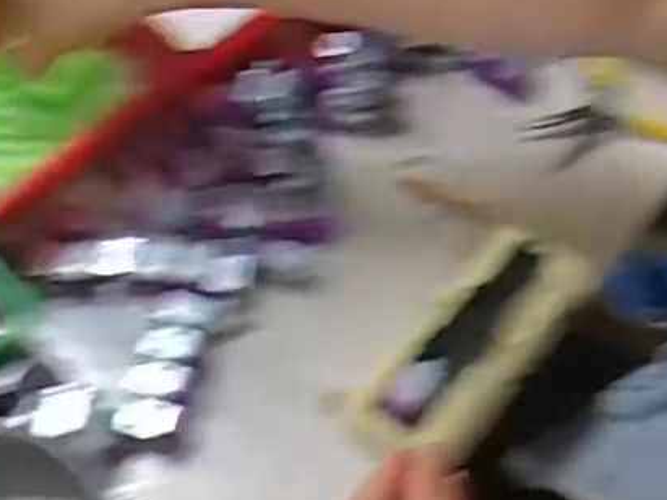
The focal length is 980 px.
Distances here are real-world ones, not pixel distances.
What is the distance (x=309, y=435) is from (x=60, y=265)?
0.159m

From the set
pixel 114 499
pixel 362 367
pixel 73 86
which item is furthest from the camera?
pixel 73 86

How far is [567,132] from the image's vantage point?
56.9 cm

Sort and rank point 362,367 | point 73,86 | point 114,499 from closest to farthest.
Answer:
point 114,499, point 362,367, point 73,86

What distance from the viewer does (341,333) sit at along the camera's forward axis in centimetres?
50.0

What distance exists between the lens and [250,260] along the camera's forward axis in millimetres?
506

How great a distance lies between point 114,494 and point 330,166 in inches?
8.43

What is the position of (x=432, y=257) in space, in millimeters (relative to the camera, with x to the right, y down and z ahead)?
(53, 4, 520)

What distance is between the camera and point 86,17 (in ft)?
1.660

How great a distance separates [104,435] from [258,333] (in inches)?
3.68

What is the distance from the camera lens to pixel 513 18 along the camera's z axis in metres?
0.441

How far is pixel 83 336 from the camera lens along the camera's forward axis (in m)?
0.480

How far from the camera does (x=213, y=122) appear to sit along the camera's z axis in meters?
0.544

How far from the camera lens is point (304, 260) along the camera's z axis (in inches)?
20.18

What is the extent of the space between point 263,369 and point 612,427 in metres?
0.171

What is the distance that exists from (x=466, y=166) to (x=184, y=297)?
18.3cm

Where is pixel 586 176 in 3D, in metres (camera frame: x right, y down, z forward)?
(0.143, -0.042, 0.552)

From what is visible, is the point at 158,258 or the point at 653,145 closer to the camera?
the point at 158,258

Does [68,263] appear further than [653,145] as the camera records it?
No

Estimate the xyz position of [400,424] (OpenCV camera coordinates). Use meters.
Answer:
(0.030, 0.079, 0.440)

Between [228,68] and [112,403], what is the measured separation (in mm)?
210

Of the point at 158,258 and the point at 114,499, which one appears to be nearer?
the point at 114,499

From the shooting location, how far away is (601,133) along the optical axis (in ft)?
1.861
